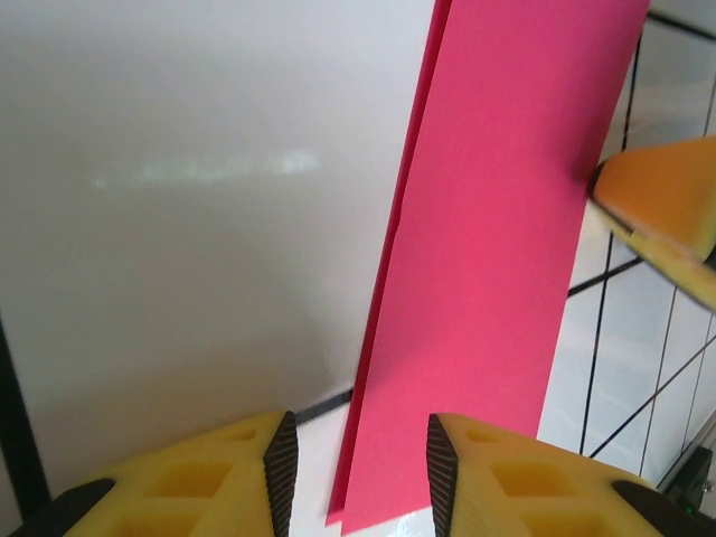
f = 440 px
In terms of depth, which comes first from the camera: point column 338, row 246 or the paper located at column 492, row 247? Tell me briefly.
I'd say point column 338, row 246.
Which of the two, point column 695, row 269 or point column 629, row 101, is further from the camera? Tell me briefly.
Point column 629, row 101, I'd say.
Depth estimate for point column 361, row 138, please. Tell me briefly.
Around 9.3cm.
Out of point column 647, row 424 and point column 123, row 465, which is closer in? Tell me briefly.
Point column 123, row 465 is closer.
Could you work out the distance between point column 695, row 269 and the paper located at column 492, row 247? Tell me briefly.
I get 6.2cm.
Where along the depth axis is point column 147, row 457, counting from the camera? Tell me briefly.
7.1cm from the camera.
